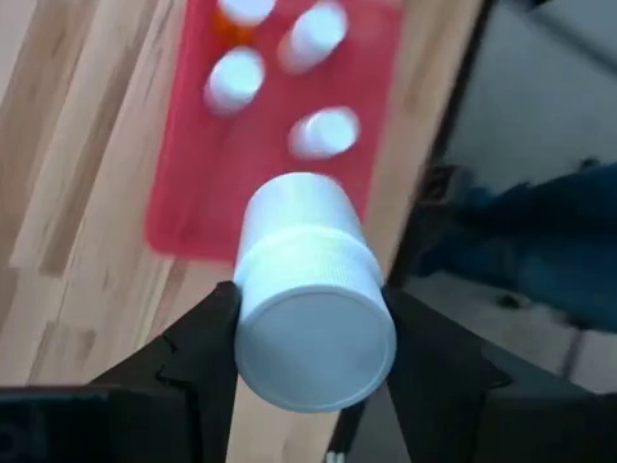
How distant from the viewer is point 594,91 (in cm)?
178.4

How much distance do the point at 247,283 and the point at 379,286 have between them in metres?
0.03

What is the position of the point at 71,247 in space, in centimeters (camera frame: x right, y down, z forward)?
(-21.2, 1.4, 35.4)

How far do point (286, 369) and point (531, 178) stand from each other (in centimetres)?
184.1

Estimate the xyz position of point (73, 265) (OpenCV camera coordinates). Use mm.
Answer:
(-211, 30, 357)

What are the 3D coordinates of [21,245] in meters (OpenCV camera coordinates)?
(-0.248, 0.011, 0.339)

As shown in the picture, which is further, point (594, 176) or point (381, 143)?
point (594, 176)

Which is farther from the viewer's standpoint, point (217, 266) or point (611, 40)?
point (611, 40)

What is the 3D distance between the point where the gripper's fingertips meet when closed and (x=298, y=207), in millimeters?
28

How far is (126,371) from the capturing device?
0.06 meters

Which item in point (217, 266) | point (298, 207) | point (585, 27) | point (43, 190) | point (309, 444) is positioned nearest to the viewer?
point (298, 207)

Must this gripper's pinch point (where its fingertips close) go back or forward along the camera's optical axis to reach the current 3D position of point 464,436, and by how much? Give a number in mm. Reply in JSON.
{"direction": "back", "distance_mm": 43}

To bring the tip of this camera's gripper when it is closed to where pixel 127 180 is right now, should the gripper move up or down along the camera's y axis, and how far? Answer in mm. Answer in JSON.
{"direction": "up", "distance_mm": 66}

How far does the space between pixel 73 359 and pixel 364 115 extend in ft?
1.23

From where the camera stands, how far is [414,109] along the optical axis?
474 mm

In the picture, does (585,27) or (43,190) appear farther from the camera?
(585,27)

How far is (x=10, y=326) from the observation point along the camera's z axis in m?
0.34

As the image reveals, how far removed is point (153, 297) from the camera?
38.5 centimetres

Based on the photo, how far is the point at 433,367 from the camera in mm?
76

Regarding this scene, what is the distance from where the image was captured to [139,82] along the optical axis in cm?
36.4

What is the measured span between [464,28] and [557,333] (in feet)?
4.98

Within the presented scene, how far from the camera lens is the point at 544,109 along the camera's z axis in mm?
1691

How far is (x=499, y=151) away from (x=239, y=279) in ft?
5.62

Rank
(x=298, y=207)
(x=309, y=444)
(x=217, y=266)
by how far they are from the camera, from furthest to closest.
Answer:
(x=309, y=444), (x=217, y=266), (x=298, y=207)

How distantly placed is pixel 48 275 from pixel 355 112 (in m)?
0.34

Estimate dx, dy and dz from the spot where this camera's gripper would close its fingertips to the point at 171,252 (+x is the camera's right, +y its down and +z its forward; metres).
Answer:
(-0.133, 0.000, 0.278)

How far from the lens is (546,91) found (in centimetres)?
168.9
